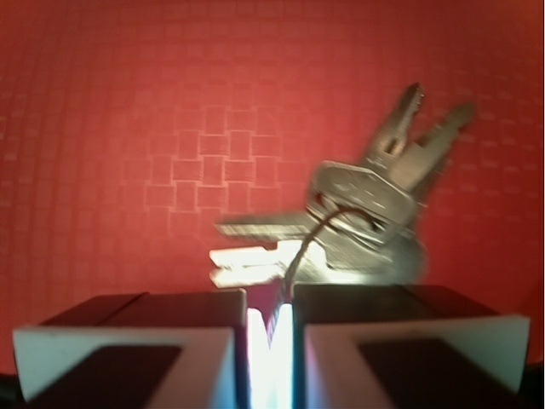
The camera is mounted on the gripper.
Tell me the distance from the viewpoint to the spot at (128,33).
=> 10.1 centimeters.
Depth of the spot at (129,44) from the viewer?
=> 10.0 centimeters.
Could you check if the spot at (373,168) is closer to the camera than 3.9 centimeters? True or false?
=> False.
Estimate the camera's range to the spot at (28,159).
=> 9.8 centimeters.
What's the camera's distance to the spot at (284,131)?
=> 9.5 centimeters.
